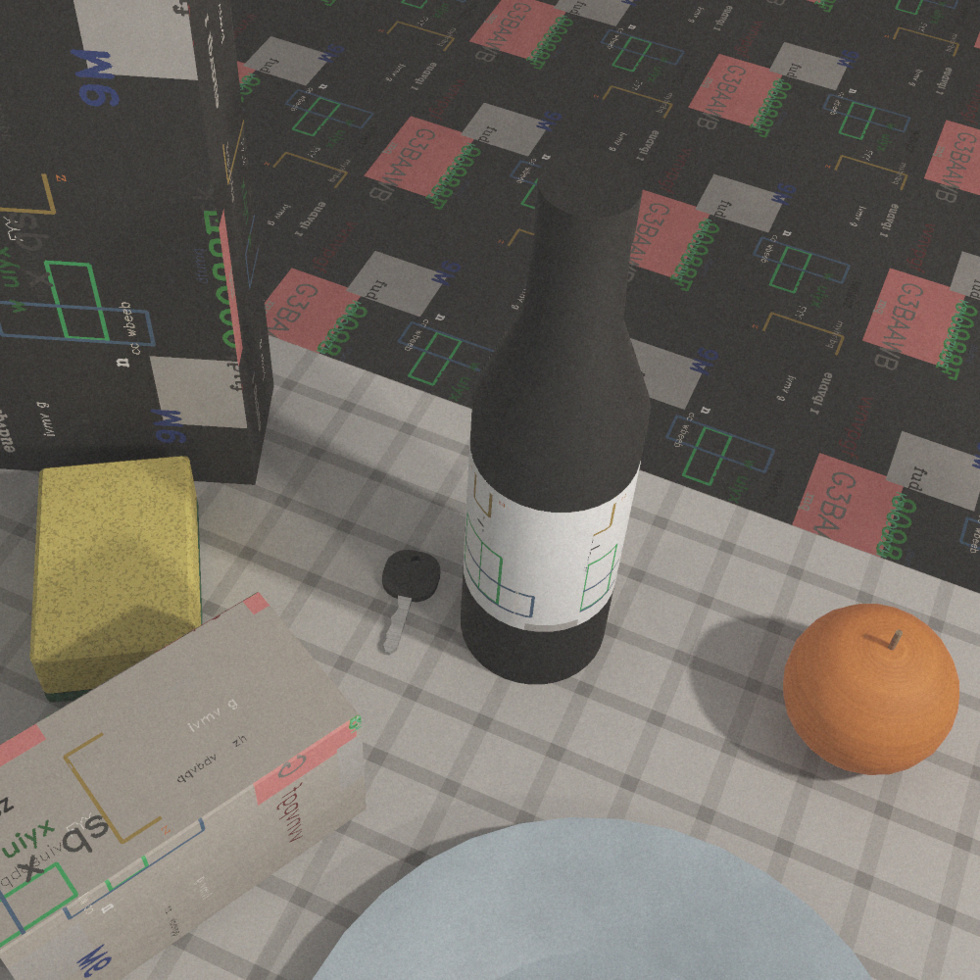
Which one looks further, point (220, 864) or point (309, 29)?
point (309, 29)

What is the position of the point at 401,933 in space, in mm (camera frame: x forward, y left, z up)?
(479, 31, -153)

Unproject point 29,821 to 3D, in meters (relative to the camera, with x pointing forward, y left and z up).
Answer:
(0.434, 0.144, -0.104)

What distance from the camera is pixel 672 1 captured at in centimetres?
192.5

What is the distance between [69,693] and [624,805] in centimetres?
21.9

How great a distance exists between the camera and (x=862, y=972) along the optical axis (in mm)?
476

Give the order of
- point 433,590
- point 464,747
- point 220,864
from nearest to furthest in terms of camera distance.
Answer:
point 220,864, point 464,747, point 433,590

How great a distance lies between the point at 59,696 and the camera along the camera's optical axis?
0.537 m

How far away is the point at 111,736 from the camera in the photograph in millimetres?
453

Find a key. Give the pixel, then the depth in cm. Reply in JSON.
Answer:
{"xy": [408, 587], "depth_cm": 57.8}

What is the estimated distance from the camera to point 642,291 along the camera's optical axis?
5.140 ft

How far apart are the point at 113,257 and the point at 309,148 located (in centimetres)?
123.6

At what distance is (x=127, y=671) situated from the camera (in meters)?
0.468

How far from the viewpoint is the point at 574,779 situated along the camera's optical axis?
0.531 m

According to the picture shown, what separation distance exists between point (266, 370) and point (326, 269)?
96.9 cm

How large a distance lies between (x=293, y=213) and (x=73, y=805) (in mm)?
1260

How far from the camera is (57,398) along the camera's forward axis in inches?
22.45

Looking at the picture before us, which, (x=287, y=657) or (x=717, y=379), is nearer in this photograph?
(x=287, y=657)
